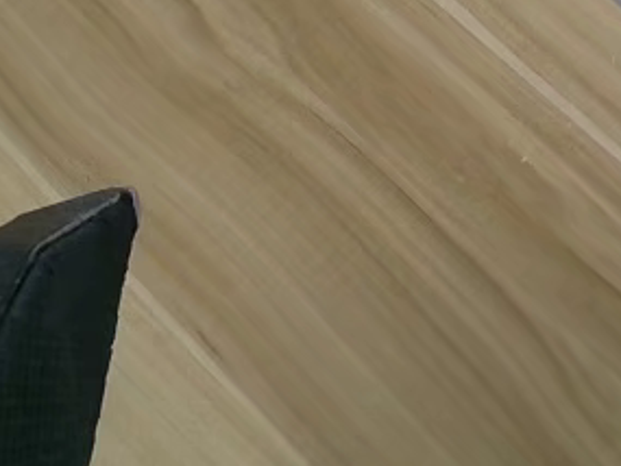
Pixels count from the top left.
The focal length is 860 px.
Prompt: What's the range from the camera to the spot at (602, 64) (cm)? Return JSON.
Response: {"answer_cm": 26.8}

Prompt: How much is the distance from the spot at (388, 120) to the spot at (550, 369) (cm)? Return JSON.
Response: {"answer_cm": 8.4}

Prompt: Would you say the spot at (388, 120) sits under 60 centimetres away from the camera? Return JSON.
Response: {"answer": true}

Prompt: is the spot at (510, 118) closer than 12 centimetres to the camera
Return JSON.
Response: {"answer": false}

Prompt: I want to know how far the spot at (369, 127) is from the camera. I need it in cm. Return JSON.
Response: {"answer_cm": 25.3}

